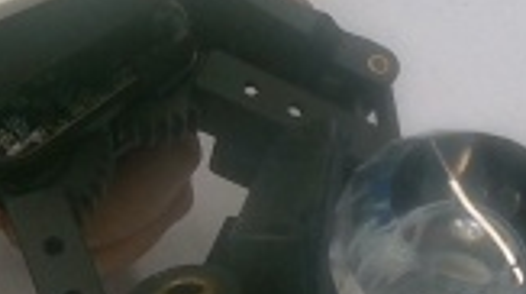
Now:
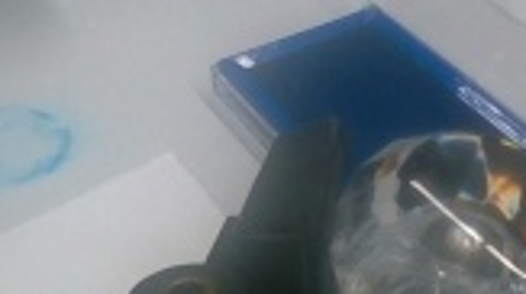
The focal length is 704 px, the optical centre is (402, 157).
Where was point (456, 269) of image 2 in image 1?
moved
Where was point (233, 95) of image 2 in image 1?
out of view
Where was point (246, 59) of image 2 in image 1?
out of view
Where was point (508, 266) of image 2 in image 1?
moved
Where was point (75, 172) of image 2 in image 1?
out of view
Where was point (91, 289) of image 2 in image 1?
out of view
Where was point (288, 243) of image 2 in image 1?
on the gripper
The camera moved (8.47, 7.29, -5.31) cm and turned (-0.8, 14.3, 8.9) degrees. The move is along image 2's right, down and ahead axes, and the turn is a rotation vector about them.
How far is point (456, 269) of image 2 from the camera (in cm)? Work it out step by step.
In image 1: it moved, so can't triangulate
Depth ≈ 8.1 cm
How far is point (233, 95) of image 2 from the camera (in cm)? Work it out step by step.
In image 1: out of view, so can't triangulate
Depth ≈ 28.6 cm
